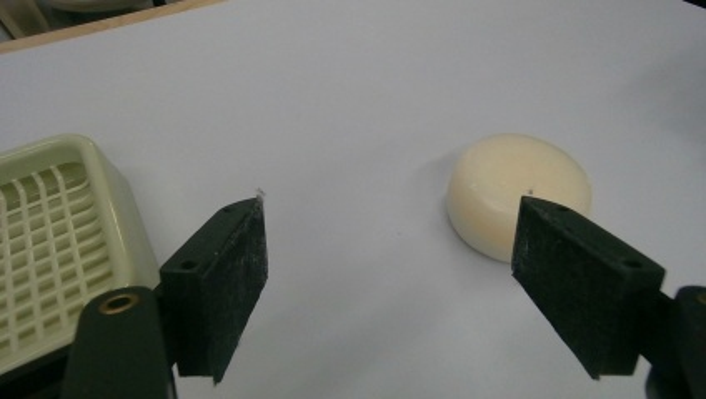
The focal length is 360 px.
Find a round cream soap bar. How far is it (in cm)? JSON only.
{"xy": [510, 167], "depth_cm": 17.6}
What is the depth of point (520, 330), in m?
0.163
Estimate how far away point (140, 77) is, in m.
0.275
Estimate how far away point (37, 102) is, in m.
0.256
